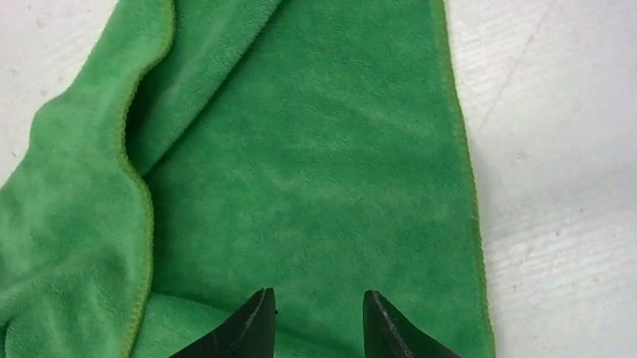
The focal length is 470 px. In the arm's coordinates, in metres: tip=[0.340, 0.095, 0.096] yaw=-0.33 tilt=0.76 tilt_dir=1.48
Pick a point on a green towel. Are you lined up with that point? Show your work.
Green towel: at (257, 131)
Where the gripper would land, going straight down: (357, 258)
Gap right in the image ≈ -0.049 m
Gap up in the image ≈ 0.062 m
Image right, in the arm's axes = (cos(yaw), sin(yaw)) = (cos(-0.33), sin(-0.33)) = (0.946, -0.324)
Image up, in the arm's axes = (-sin(yaw), cos(yaw)) = (0.324, 0.946)
Move = gap right × image right + gap up × image up = -0.049 × (0.946, -0.324) + 0.062 × (0.324, 0.946) = (-0.026, 0.075) m
New position = tip + move = (0.340, 0.095) + (-0.026, 0.075) = (0.314, 0.170) m
Length of the move = √((-0.026)² + 0.075²) = 0.079 m
Lined up (within 0.02 m)? 0.079 ≥ 0.02, so no
